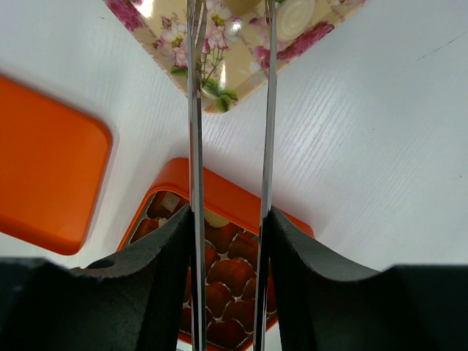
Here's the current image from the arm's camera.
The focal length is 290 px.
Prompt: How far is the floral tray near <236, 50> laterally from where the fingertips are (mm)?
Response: 3 mm right.

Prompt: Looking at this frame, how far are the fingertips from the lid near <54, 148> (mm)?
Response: 233 mm.

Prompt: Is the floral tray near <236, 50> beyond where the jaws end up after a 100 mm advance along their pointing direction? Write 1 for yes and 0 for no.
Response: 1

